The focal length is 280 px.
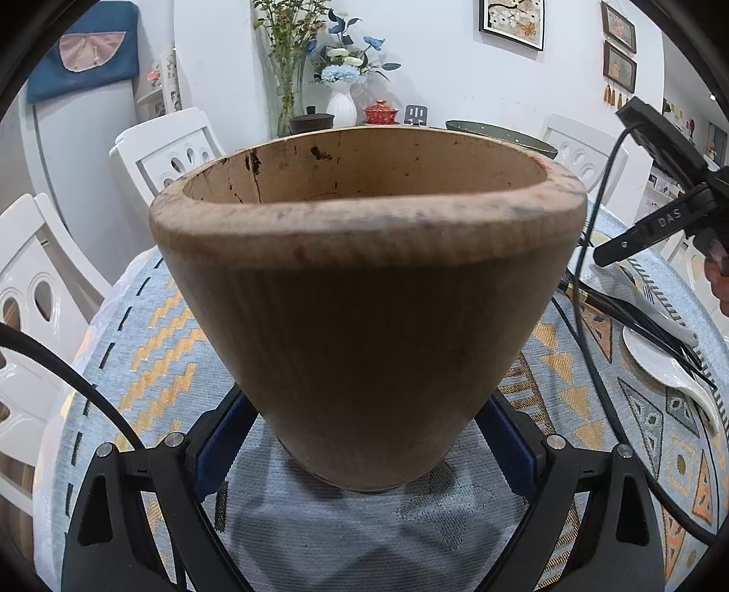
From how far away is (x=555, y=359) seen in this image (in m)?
0.150

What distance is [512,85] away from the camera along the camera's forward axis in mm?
672

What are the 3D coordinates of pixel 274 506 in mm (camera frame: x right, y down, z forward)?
(-39, 92, 98)

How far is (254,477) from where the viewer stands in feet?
0.353

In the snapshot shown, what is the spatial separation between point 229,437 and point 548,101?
129.1cm

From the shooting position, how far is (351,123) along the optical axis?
718 mm

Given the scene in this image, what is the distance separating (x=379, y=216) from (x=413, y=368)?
0.078 ft

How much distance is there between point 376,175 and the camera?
0.308 ft

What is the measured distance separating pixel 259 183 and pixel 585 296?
244mm

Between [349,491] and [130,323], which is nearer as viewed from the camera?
[349,491]

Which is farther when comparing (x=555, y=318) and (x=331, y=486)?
(x=555, y=318)

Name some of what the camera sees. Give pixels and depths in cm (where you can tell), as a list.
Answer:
- cable (581, 339)
- brown bamboo holder (364, 296): 3.1 cm

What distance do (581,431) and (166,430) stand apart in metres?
0.240

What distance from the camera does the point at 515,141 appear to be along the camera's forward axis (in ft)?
1.750

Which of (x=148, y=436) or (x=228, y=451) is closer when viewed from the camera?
(x=228, y=451)

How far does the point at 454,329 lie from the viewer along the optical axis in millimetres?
36

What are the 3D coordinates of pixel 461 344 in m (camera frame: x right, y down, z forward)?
(0.015, 0.006, 0.039)

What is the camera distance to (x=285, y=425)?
0.215ft
